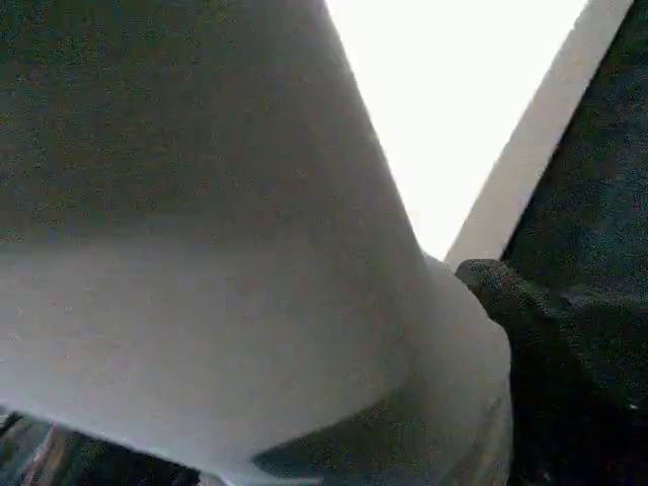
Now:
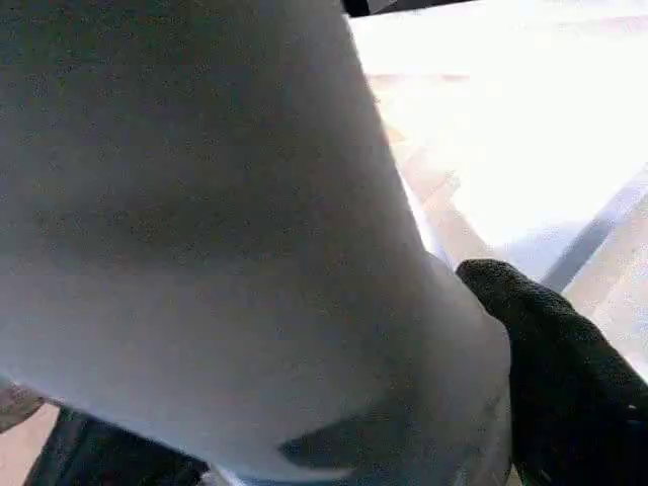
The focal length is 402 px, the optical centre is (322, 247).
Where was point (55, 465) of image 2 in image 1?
on the gripper
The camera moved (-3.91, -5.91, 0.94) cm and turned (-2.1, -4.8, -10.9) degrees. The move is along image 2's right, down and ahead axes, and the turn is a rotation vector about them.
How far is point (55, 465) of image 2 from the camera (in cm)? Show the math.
Same point in image 1: it moves with the camera, so can't triangulate
Depth ≈ 5.5 cm
